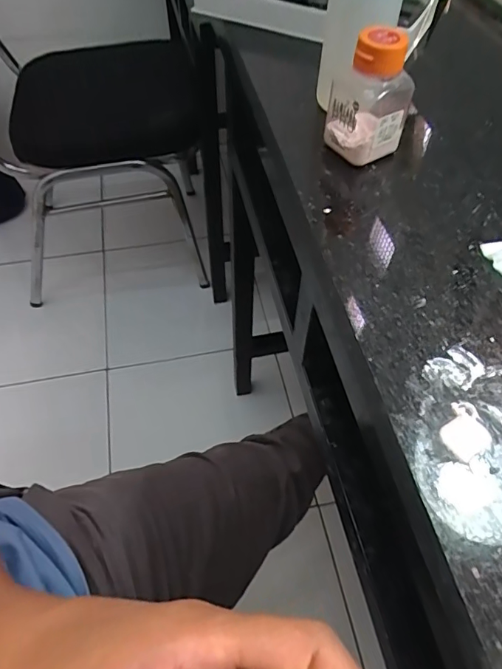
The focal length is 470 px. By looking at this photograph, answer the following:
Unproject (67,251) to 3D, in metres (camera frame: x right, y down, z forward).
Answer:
(-0.515, -0.233, 1.310)

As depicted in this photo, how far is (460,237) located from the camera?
0.914 feet

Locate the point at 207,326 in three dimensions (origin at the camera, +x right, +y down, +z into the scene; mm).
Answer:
(-121, -23, 1282)

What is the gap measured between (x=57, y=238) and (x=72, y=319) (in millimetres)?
226

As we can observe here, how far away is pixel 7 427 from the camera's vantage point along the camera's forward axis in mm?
1076

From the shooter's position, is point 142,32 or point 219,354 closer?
point 219,354

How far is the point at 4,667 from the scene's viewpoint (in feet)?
0.451

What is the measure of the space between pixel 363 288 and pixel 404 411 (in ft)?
0.246

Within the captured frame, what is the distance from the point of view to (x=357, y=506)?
0.317 metres

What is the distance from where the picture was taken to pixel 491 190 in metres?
0.301

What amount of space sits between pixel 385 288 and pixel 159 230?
3.583ft

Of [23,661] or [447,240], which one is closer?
[23,661]

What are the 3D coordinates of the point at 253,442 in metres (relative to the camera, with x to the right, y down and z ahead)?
(0.004, 0.151, 0.652)

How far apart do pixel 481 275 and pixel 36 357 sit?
136.8 centimetres

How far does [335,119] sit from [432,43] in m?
0.250

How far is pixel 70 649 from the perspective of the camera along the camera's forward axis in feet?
0.472

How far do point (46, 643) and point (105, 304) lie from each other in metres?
1.213

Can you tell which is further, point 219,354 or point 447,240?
point 219,354

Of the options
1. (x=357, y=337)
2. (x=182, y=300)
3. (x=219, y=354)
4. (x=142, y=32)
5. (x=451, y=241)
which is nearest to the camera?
(x=357, y=337)

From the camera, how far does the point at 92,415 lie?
1107mm

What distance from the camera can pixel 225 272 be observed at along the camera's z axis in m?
1.150

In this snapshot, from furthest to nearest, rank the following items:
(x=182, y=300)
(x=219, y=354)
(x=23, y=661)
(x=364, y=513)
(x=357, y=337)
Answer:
(x=182, y=300) → (x=219, y=354) → (x=364, y=513) → (x=357, y=337) → (x=23, y=661)

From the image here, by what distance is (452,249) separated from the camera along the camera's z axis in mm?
274
